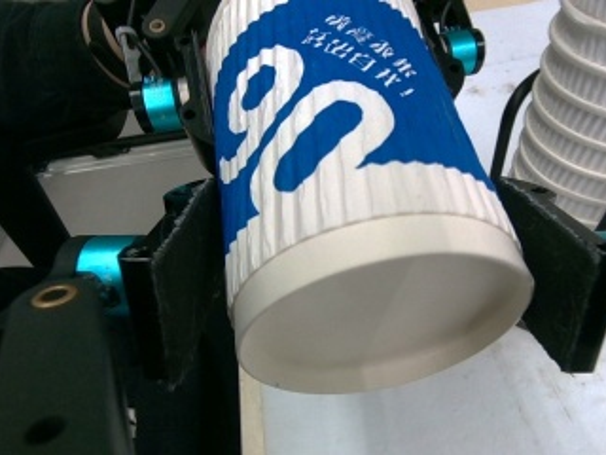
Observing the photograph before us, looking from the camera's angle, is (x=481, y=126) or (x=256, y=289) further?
(x=481, y=126)

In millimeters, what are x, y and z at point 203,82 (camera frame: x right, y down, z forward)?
(-30, -44, 126)

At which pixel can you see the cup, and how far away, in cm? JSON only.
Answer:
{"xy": [347, 190], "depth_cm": 6.9}

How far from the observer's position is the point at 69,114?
0.302 meters

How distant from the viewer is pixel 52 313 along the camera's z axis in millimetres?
63

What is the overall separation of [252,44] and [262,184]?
0.039m

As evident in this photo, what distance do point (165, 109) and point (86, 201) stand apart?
1489 mm

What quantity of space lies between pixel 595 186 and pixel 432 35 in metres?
0.102

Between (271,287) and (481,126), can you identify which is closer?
(271,287)

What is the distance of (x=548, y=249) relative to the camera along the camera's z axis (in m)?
0.082

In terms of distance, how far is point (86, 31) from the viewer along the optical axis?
0.247m

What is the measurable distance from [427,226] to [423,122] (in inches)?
0.94

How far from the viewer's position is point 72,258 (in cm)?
8.5

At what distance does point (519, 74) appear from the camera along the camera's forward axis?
1.399 ft

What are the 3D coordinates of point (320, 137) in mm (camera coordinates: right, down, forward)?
(3, -16, 75)

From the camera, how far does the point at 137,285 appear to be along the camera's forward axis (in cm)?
7.5

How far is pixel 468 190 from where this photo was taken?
0.238ft
